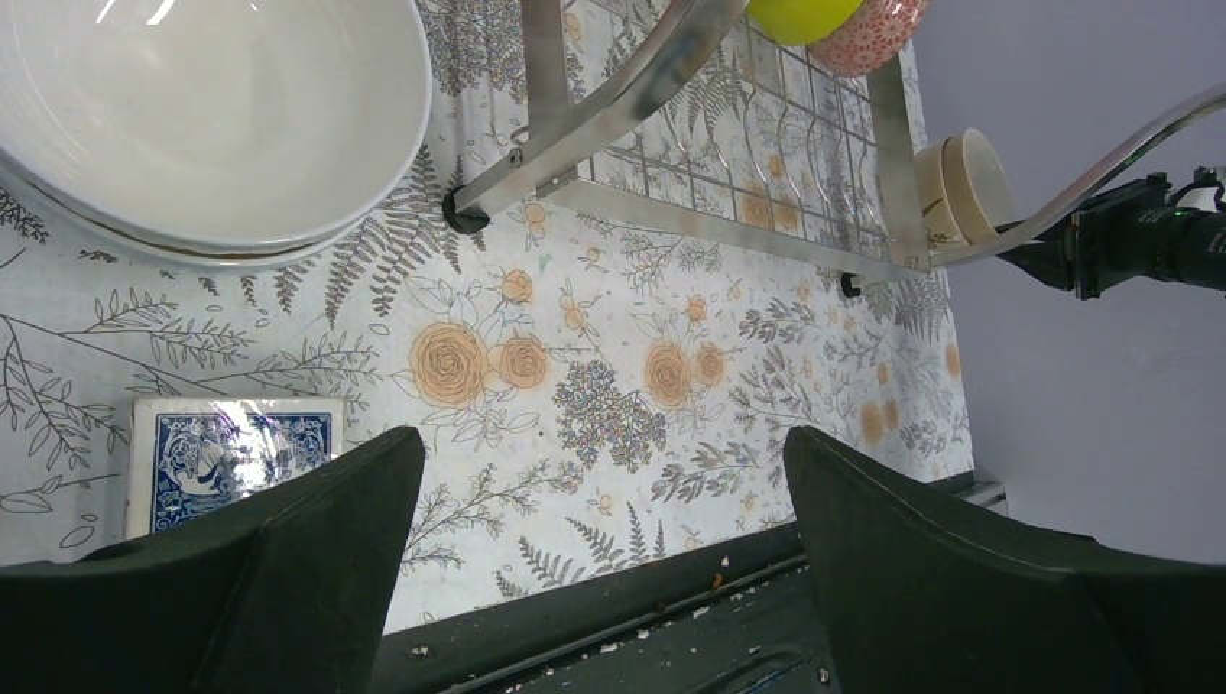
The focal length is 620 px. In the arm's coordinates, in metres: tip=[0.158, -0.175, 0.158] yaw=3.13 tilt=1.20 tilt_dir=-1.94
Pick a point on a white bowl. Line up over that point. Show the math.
White bowl: at (214, 119)
Spot straight below the gripper: (371, 448)
Gap right in the image ≈ -0.075 m
Gap up in the image ≈ 0.106 m
Image right, in the arm's axes = (cos(yaw), sin(yaw)) = (cos(3.13), sin(3.13)) = (-1.000, 0.012)
Image up, in the arm's axes = (-sin(yaw), cos(yaw)) = (-0.012, -1.000)
Move = gap right * image right + gap up * image up = -0.075 * (-1.000, 0.012) + 0.106 * (-0.012, -1.000) = (0.074, -0.107) m
Goal = tip + move = (0.158, -0.175) + (0.074, -0.107) = (0.232, -0.282) m
Distance to move = sqrt(0.074^2 + (-0.107)^2) = 0.130 m
Lined up already (within 0.02 m)? 0.130 >= 0.02, so no
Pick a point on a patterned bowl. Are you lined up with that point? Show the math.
Patterned bowl: at (858, 49)
Spot straight below the gripper: (371, 448)
Gap right in the image ≈ 0.287 m
Gap up in the image ≈ 0.284 m
Image right, in the arm's axes = (cos(yaw), sin(yaw)) = (cos(3.13), sin(3.13)) = (-1.000, 0.012)
Image up, in the arm's axes = (-sin(yaw), cos(yaw)) = (-0.012, -1.000)
Move = gap right * image right + gap up * image up = 0.287 * (-1.000, 0.012) + 0.284 * (-0.012, -1.000) = (-0.290, -0.281) m
Goal = tip + move = (0.158, -0.175) + (-0.290, -0.281) = (-0.132, -0.456) m
Distance to move = sqrt((-0.290)^2 + (-0.281)^2) = 0.404 m
Lined up (within 0.02 m)? 0.404 >= 0.02, so no
